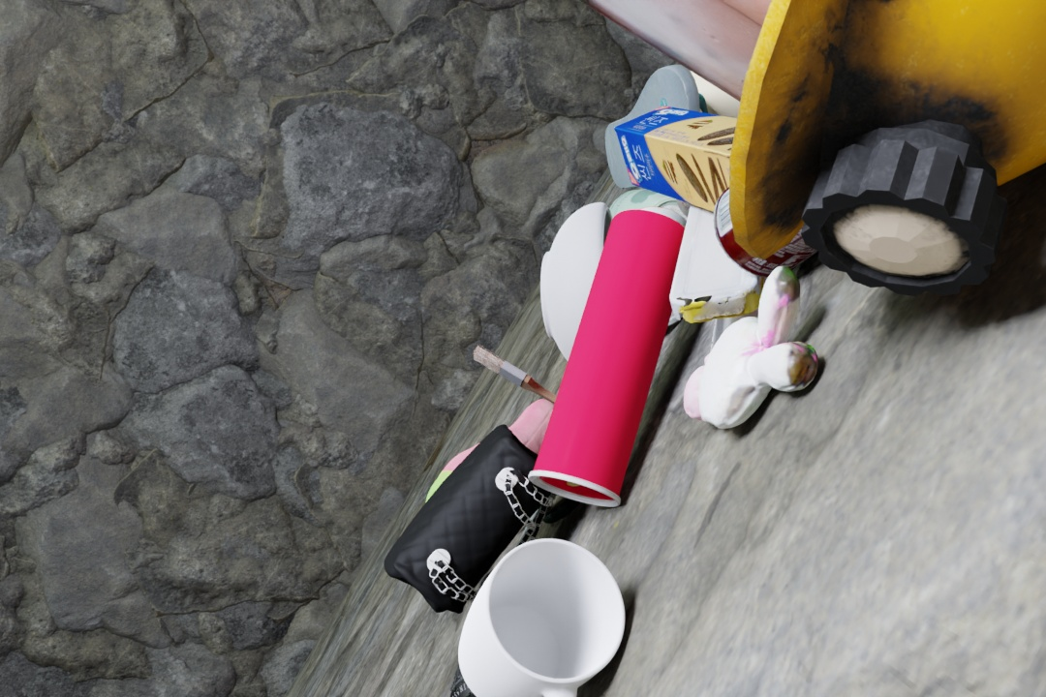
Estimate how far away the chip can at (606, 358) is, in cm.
67.9
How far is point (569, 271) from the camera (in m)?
0.84
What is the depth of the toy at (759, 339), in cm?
51.3
